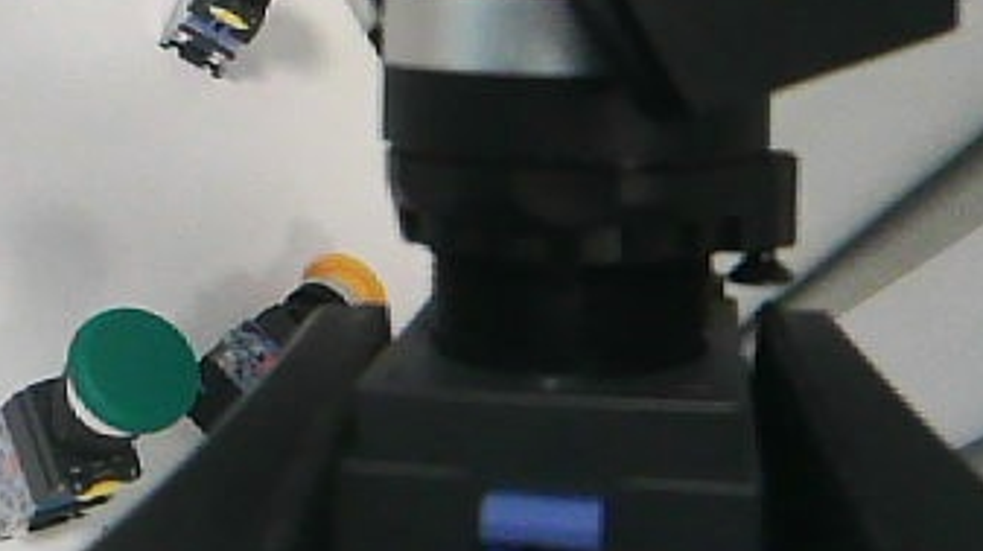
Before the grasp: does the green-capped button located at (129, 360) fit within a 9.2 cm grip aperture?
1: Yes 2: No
1: Yes
